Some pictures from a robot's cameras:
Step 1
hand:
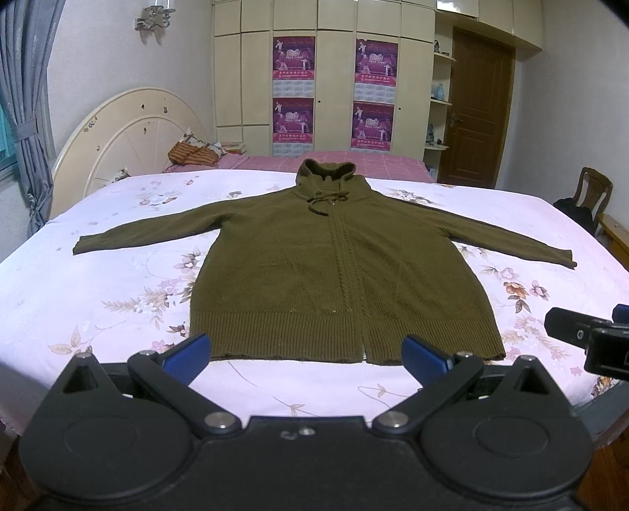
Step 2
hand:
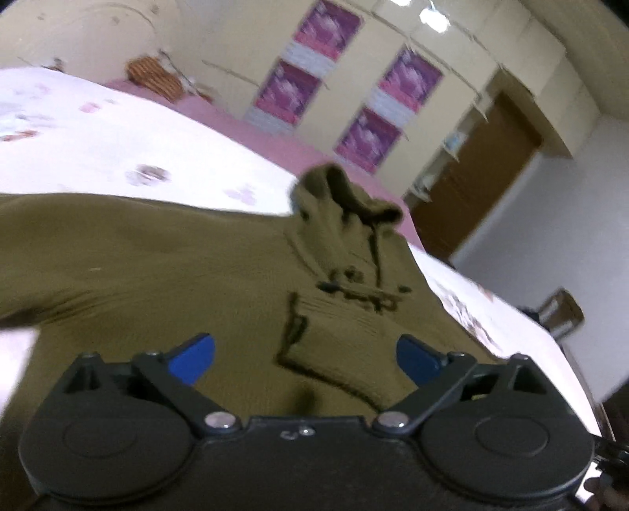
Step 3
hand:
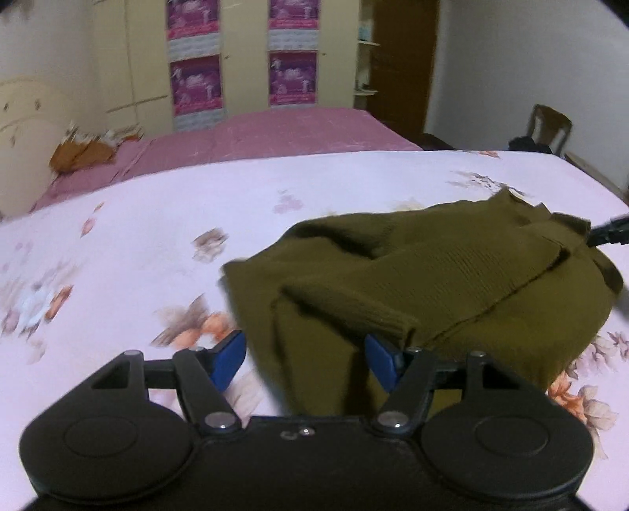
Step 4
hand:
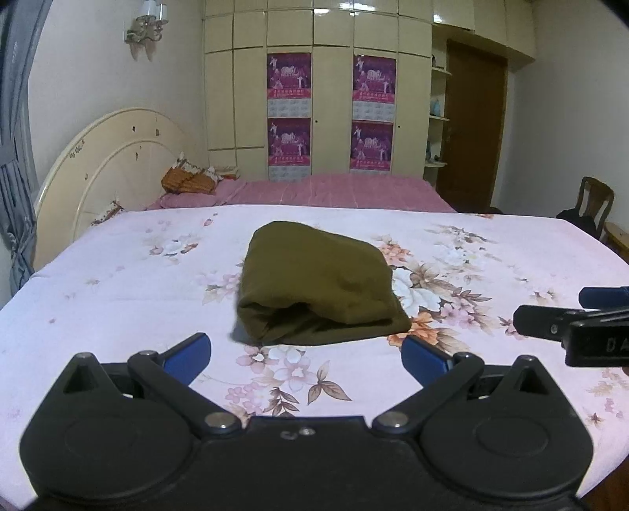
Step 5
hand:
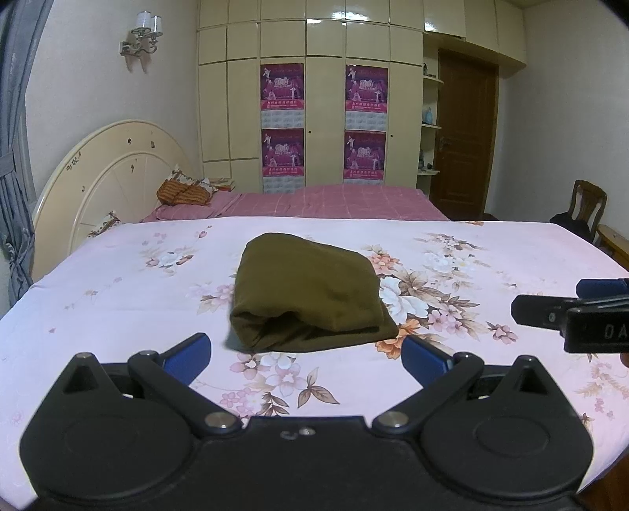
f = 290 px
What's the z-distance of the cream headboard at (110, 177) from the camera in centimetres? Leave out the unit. 113.9
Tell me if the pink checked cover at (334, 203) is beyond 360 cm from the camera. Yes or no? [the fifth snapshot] No.
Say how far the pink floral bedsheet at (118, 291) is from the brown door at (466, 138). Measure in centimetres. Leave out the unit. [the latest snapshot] 315.7
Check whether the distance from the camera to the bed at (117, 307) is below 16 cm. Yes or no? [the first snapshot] No.
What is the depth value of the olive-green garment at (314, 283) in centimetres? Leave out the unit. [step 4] 37.0
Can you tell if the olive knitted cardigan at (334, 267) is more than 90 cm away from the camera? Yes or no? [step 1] No.
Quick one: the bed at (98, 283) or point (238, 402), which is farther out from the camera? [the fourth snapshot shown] bed at (98, 283)
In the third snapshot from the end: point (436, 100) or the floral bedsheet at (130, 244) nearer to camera floral bedsheet at (130, 244)
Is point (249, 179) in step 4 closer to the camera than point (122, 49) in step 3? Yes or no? No.
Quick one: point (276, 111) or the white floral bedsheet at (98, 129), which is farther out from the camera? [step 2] point (276, 111)
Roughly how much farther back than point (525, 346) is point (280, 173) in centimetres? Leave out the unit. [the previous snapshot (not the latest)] 216.8
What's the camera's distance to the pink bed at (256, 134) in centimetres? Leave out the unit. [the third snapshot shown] 135.3
